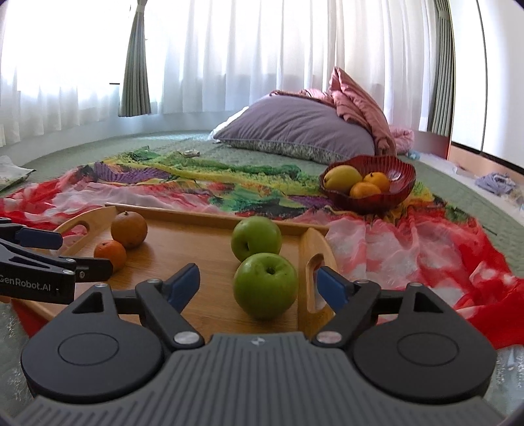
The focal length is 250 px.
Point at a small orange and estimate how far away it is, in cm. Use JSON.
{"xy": [110, 249], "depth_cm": 23.4}
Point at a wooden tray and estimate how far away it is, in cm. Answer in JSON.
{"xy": [180, 238], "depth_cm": 32.1}
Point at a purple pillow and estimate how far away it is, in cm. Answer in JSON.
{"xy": [297, 127], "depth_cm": 87.3}
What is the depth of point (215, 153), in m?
0.915
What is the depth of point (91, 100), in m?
1.185
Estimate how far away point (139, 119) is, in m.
1.674
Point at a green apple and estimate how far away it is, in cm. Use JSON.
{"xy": [266, 280], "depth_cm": 18.8}
